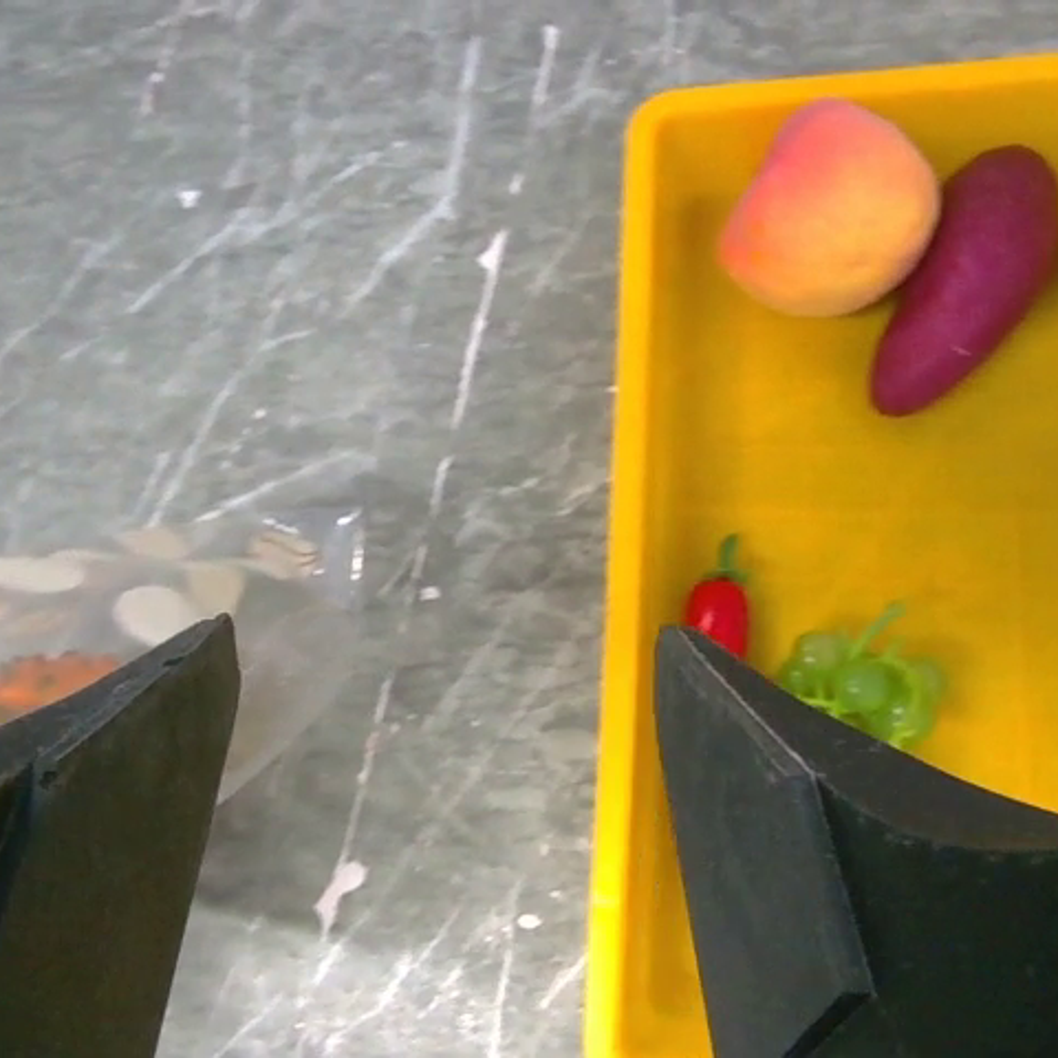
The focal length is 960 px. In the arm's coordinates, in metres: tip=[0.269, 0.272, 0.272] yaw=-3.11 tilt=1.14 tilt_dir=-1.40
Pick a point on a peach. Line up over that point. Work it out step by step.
Peach: pixel (825, 236)
Spot straight below the gripper: (660, 721)
Gap right in the image ≈ 0.076 m
Gap up in the image ≈ 0.164 m
Image right, in the arm's axes = (cos(yaw), sin(yaw)) = (cos(-3.11), sin(-3.11)) = (-1.000, -0.032)
Image up, in the arm's axes = (-sin(yaw), cos(yaw)) = (0.032, -1.000)
Move = gap right × image right + gap up × image up = 0.076 × (-1.000, -0.032) + 0.164 × (0.032, -1.000) = (-0.071, -0.166) m
New position = tip + move = (0.269, 0.272) + (-0.071, -0.166) = (0.198, 0.106) m
Distance to move = √((-0.071)² + (-0.166)²) = 0.181 m
Lined up before moving (within 0.02 m)? 0.181 ≥ 0.02, so no
